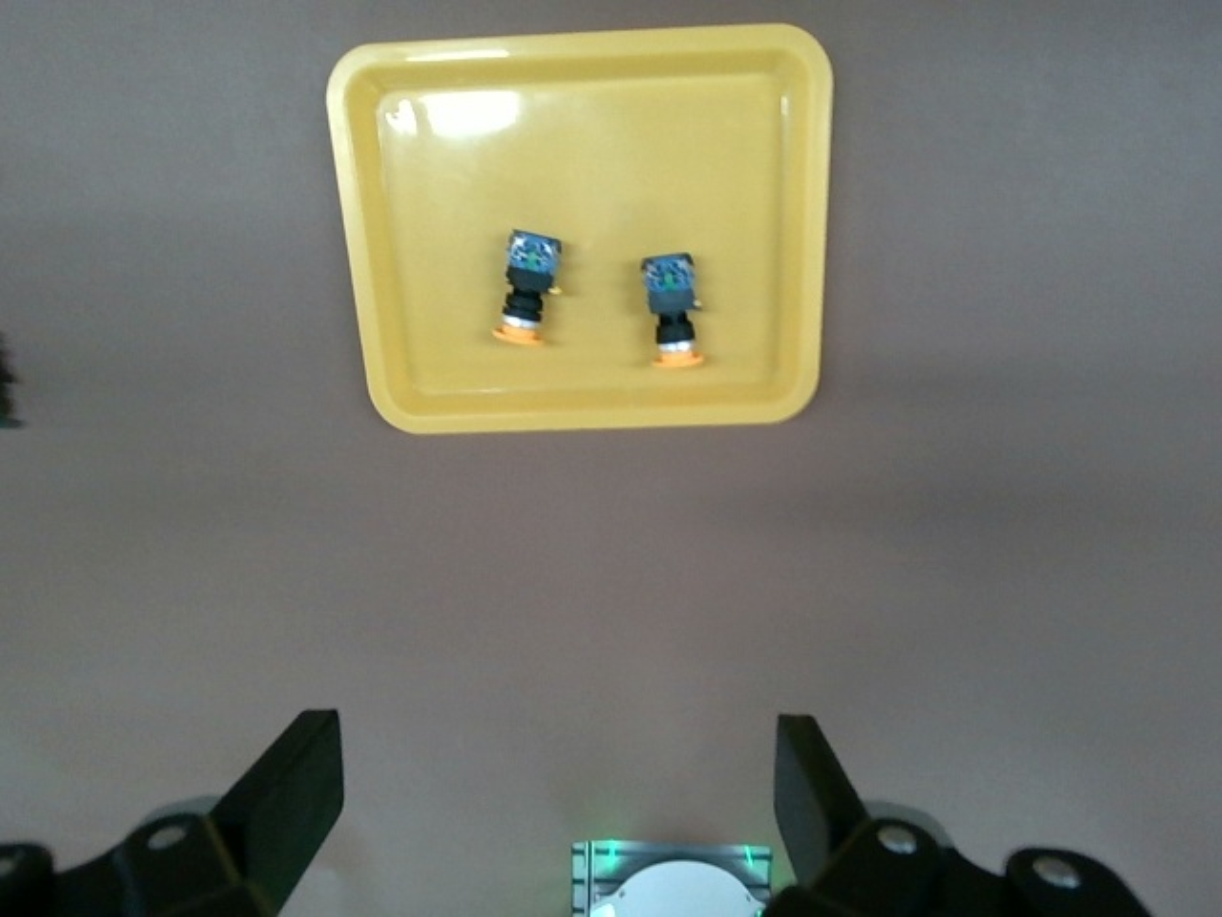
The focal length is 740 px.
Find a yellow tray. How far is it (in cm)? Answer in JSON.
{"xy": [625, 144], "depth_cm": 52.0}
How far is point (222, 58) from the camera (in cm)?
51.1
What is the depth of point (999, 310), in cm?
54.7
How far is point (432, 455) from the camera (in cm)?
59.9
